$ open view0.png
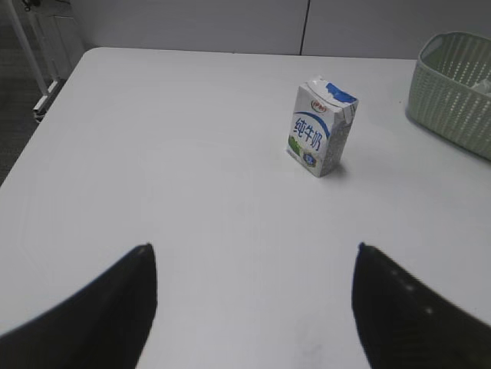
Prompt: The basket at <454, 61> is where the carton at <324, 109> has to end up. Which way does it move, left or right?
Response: right

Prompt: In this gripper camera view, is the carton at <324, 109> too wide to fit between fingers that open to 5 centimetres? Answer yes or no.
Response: yes

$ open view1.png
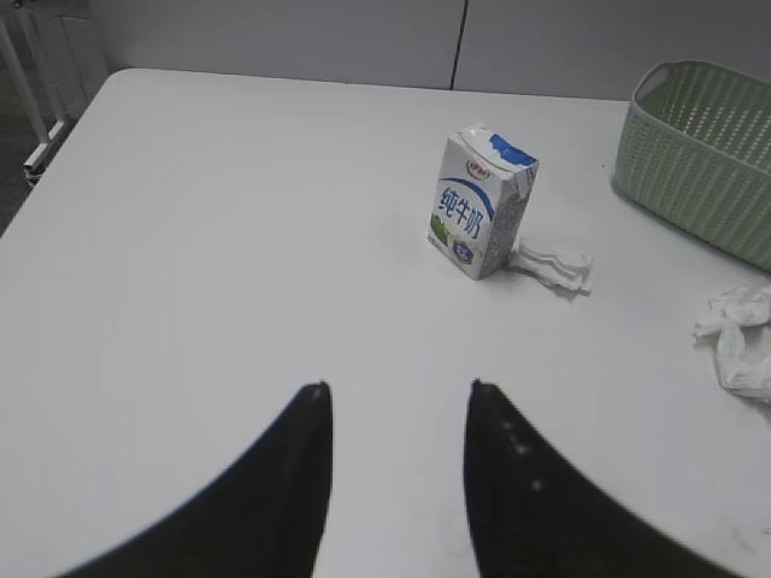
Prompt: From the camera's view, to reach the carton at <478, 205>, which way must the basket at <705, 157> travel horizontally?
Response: left

